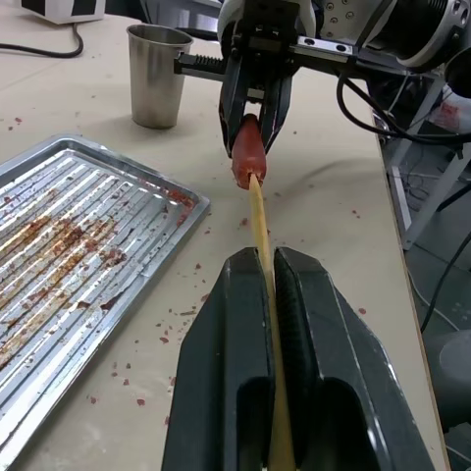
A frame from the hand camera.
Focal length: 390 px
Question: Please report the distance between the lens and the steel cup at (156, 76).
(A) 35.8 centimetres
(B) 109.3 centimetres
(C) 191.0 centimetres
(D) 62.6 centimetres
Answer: A

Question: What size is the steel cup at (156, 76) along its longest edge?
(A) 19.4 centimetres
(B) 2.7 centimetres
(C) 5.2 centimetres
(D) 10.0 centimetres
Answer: D

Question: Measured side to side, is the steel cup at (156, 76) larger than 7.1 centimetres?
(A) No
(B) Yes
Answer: A

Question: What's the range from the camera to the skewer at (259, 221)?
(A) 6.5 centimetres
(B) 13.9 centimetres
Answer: B

